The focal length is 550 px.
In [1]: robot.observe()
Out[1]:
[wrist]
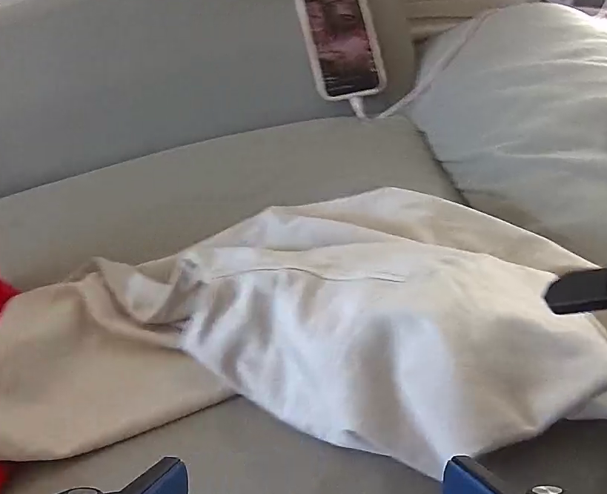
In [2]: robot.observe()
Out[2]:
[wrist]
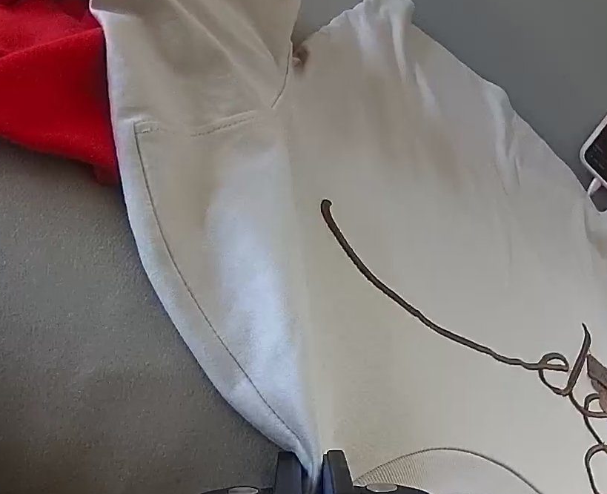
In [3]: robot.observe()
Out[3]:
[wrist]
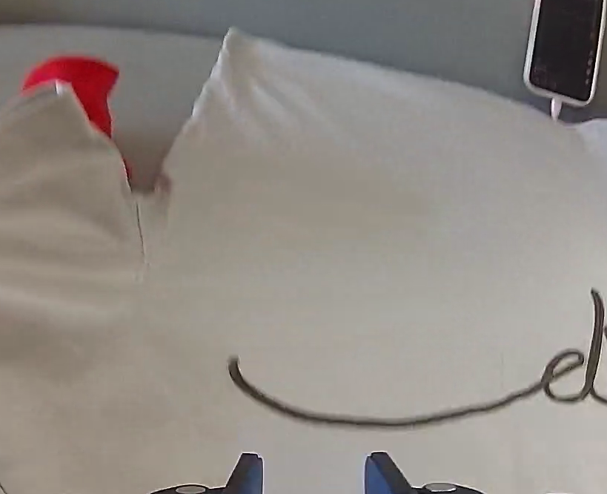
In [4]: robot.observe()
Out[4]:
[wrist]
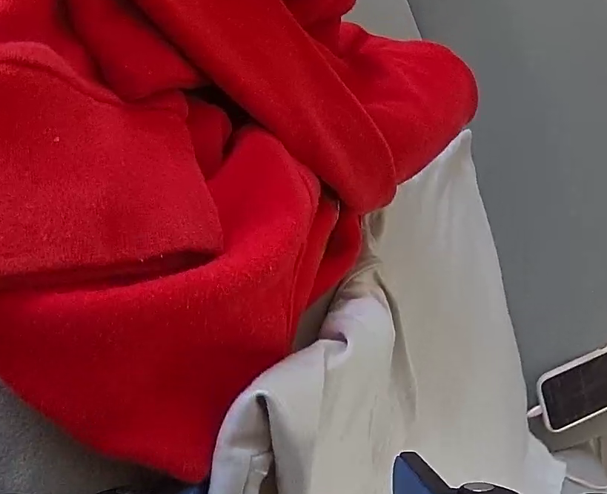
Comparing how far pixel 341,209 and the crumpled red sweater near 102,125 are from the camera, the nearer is the crumpled red sweater near 102,125.
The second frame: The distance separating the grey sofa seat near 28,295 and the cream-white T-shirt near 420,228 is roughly 21.3 cm.
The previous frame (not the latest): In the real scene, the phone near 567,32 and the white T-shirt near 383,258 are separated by 40.6 cm, point to point.
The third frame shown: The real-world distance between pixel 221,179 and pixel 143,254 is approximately 10.6 cm.
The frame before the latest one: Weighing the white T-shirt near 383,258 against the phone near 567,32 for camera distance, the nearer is the white T-shirt.
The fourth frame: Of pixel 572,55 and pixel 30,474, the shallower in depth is pixel 30,474.
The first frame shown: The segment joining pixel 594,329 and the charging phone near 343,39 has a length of 55.5 cm.
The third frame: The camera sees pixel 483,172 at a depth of 42.3 cm.
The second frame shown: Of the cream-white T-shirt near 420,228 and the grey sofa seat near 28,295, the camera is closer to the grey sofa seat.
